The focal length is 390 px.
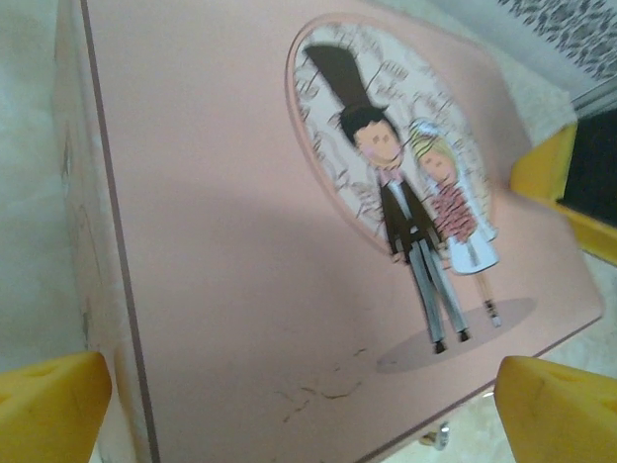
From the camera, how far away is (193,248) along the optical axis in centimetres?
9.3

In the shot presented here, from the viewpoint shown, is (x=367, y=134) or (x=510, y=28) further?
(x=510, y=28)

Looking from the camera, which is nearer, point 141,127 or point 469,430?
point 141,127

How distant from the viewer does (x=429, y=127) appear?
176 mm

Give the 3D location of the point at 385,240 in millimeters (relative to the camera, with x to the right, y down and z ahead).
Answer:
(26, 3, 133)

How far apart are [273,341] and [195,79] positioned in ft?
0.249

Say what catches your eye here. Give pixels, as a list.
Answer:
- lid (439, 437)

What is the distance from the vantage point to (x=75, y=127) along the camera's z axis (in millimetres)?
107

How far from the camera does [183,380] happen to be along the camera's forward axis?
8.1cm

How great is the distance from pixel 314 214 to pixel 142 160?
0.051m

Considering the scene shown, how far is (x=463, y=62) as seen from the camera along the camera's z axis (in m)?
0.222

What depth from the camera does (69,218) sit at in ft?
0.496

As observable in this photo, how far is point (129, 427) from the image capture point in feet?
0.256

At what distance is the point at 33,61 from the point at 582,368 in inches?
18.25

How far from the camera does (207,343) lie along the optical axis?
3.42 inches

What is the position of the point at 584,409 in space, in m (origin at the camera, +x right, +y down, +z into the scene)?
(0.048, 0.031, 0.068)

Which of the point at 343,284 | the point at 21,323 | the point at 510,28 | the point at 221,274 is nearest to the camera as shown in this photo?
the point at 221,274

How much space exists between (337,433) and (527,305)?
0.117 meters
